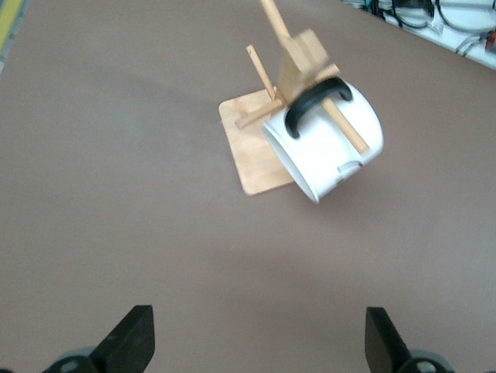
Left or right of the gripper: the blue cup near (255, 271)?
I don't see a blue cup.

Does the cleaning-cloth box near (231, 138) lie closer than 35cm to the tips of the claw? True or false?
I can't tell, because I don't see any cleaning-cloth box.

Give a pixel on the cup, and its distance along the optical axis in centimetres.
(332, 150), 32.6cm

